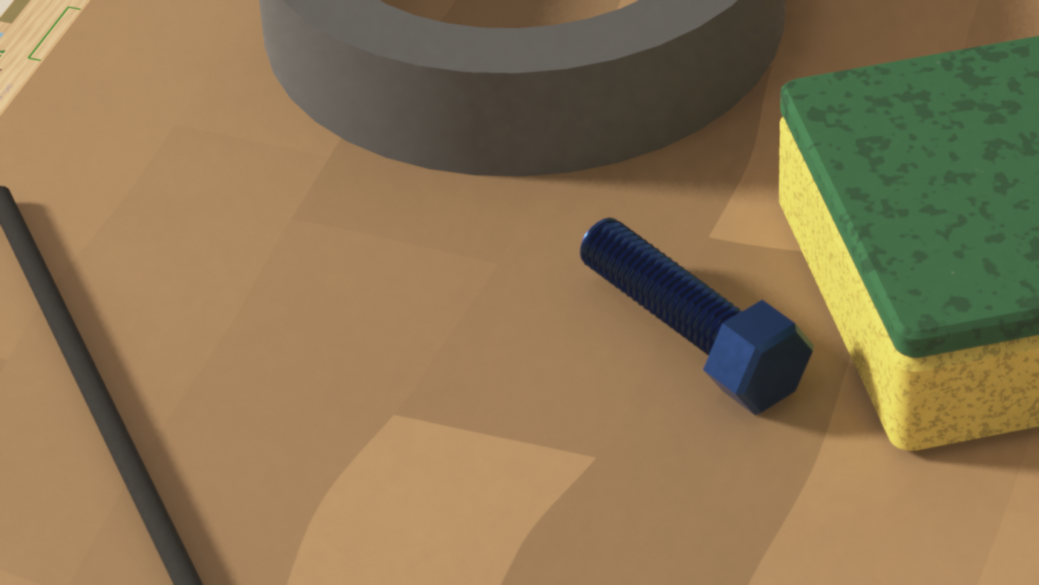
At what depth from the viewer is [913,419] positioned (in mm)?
518

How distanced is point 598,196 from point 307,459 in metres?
0.08

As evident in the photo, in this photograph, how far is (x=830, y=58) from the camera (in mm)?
608

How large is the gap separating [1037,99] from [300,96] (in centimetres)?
14.1

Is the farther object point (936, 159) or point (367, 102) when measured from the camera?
point (367, 102)

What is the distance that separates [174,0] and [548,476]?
15.7 centimetres

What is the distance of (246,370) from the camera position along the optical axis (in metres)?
0.55

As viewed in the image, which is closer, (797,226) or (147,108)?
(797,226)

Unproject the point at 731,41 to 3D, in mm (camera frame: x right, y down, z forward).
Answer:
(39, -47, 587)

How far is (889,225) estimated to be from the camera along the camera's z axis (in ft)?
1.73

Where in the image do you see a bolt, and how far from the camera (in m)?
(729, 335), 0.527 m

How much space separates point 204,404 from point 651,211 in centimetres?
9.2

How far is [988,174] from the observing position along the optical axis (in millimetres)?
535

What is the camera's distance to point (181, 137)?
59.8cm

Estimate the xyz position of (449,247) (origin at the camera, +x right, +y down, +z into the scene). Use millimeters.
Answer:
(-13, -8, 570)

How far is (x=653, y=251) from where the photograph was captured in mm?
550

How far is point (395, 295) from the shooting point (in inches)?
22.09
